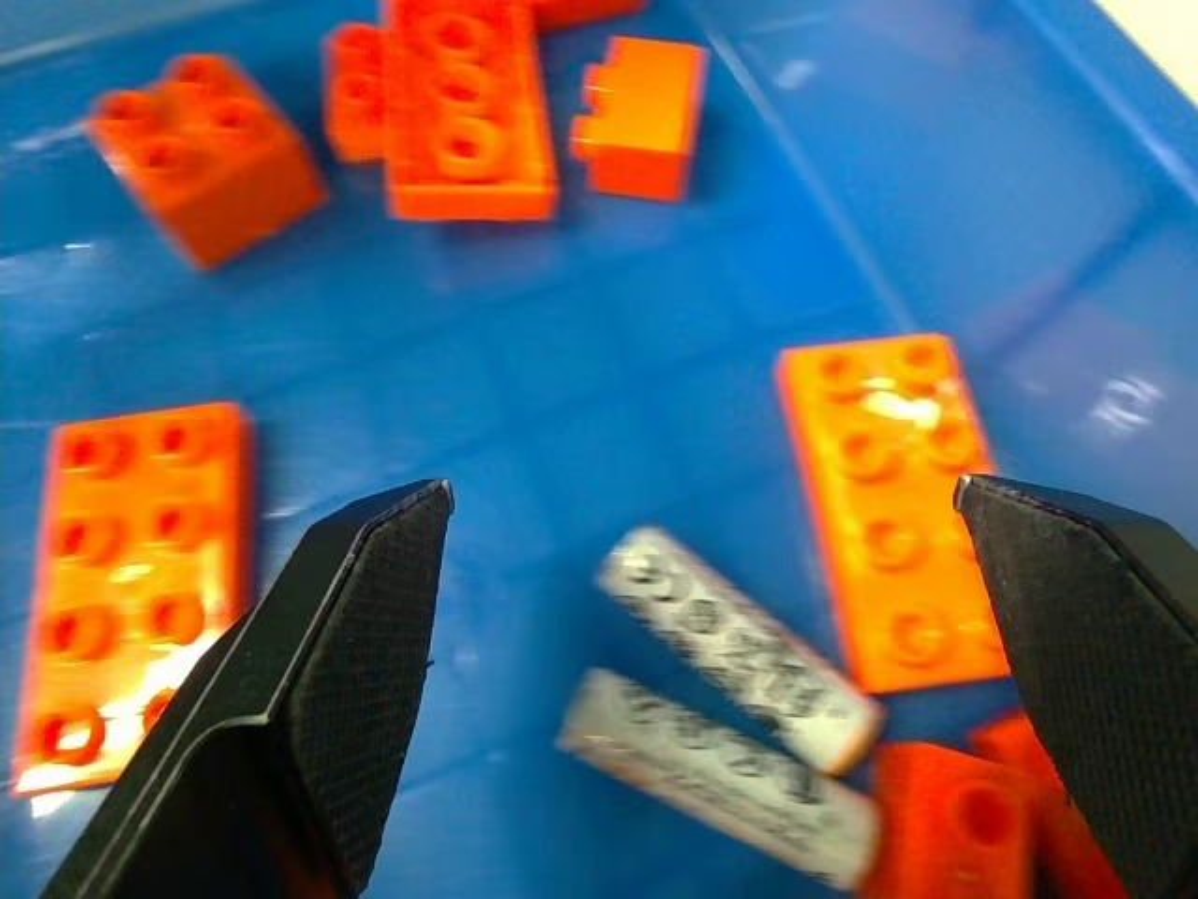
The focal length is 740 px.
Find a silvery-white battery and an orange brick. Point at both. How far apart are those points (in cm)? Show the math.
Silvery-white battery: pixel (751, 791), depth ≈ 10.4 cm
Orange brick: pixel (880, 411), depth ≈ 12.6 cm
Difference across the image ≈ 6.1 cm
Depth difference = 12.6 - 10.4 = 2.2 cm
Straight-line distance = sqrt(difference across the image^2 + depth difference^2) = sqrt(6.1^2 + 2.2^2) = 6.5 cm
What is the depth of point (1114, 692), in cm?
7.1
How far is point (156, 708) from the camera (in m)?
0.105
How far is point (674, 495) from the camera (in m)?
0.128
